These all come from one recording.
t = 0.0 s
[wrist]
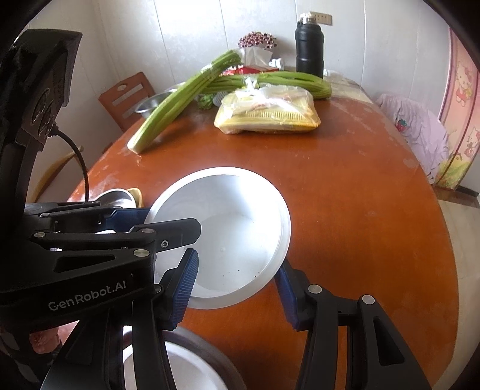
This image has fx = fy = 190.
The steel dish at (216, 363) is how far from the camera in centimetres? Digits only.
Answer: 10.3
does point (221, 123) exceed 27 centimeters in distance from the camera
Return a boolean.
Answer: True
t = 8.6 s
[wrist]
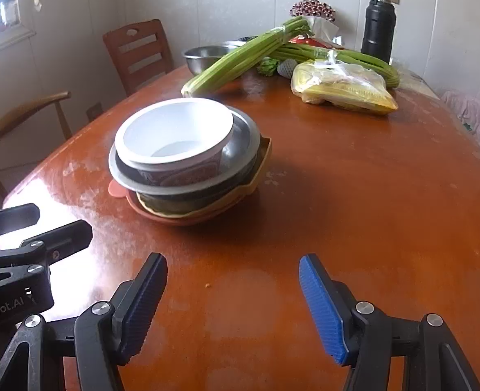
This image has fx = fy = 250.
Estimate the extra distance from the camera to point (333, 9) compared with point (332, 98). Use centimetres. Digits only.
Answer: 43.8
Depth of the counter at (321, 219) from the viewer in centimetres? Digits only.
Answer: 24.7
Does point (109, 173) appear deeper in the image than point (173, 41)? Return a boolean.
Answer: False
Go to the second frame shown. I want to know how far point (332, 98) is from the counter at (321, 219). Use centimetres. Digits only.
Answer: 28.2
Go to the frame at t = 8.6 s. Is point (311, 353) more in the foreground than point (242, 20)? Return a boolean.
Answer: True
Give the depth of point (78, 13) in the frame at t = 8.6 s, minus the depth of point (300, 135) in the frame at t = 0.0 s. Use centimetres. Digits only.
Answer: 44.6
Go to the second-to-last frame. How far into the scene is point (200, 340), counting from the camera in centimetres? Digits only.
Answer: 11.7
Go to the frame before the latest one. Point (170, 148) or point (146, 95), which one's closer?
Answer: point (170, 148)
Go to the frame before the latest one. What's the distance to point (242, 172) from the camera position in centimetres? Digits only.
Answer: 14.4
